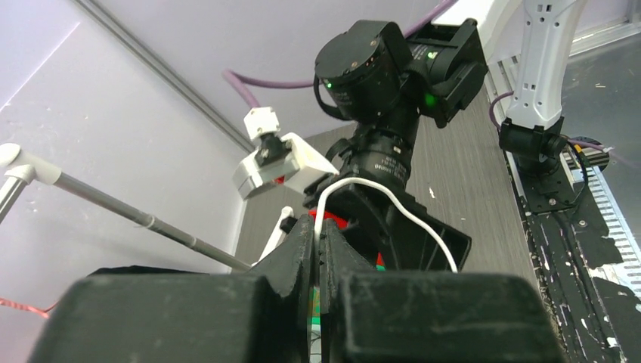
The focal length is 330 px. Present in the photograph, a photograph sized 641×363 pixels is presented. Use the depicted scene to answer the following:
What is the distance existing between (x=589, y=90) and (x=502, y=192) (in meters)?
0.271

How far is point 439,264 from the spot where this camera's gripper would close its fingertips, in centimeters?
11.5

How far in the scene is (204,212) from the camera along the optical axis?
2.943 feet

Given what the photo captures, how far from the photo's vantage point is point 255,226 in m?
0.936

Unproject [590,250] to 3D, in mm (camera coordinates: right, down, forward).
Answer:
(425, 105, 507)

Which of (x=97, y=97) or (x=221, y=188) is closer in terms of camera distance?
(x=97, y=97)

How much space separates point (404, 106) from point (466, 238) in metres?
0.128

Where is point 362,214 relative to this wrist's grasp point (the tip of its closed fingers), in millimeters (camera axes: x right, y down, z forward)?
(29, 2, 56)

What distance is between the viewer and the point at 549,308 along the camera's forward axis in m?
0.508

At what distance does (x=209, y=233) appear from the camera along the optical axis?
898mm

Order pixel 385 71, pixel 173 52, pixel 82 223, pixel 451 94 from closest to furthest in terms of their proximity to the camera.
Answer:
1. pixel 385 71
2. pixel 451 94
3. pixel 82 223
4. pixel 173 52

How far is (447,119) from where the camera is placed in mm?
295

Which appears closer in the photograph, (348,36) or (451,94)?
(348,36)

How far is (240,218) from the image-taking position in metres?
0.989

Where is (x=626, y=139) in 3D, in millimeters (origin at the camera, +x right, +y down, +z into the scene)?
(533, -77, 563)

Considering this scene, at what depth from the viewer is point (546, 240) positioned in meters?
0.548

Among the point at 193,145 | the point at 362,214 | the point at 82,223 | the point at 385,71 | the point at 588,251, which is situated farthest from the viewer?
the point at 193,145

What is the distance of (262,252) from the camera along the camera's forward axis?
2.844 feet

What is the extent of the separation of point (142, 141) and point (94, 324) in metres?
0.860

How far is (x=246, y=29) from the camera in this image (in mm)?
764

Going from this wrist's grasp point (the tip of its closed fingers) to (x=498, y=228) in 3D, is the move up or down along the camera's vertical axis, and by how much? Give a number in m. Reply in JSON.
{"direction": "down", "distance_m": 0.065}

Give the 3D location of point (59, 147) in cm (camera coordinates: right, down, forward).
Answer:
(-50.6, -7.1, 62.6)

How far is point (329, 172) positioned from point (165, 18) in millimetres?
738

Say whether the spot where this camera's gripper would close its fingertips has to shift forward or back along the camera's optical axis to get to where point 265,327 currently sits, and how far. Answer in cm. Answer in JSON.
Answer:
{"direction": "back", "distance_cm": 10.8}

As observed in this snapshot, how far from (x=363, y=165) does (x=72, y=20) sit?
79.1 cm

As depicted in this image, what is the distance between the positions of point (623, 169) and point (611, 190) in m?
0.044

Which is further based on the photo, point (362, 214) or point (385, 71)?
point (385, 71)
